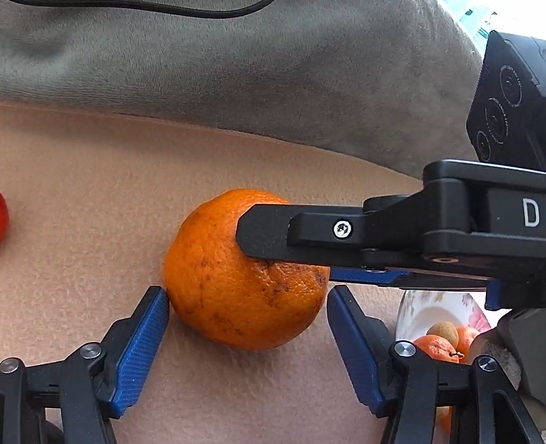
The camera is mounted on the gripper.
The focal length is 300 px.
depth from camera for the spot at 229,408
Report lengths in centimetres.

11.5 centimetres.

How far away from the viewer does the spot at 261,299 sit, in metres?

0.105 metres.

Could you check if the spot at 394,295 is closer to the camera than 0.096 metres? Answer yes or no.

No.

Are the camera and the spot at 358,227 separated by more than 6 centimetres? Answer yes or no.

Yes.

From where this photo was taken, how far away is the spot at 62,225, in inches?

4.7 inches.

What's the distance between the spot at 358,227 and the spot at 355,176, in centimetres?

20.8 centimetres.

